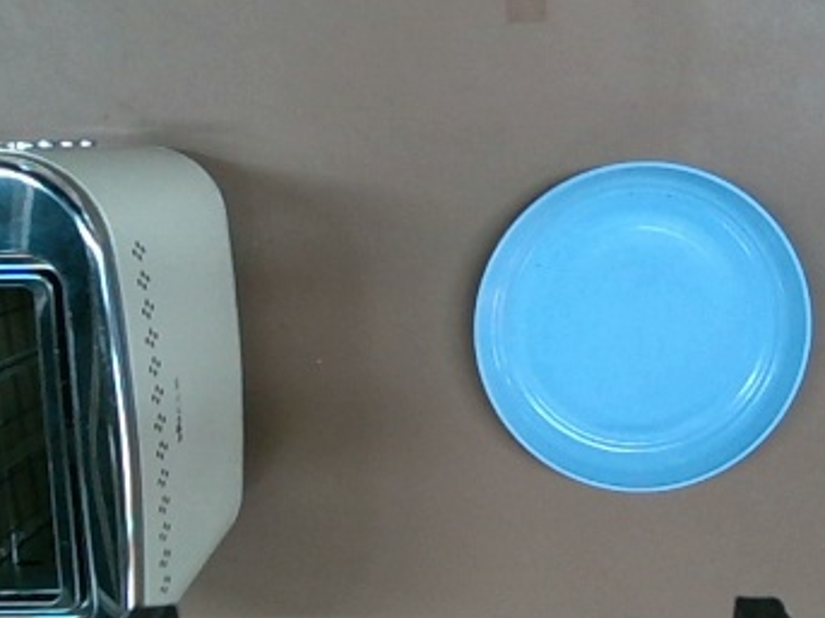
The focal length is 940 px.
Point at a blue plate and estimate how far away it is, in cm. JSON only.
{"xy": [645, 318], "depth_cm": 56.4}
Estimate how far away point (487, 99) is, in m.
0.550
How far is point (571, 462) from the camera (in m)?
0.567
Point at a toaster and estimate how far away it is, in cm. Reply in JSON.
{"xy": [58, 270], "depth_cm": 37.8}
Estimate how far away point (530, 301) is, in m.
0.560
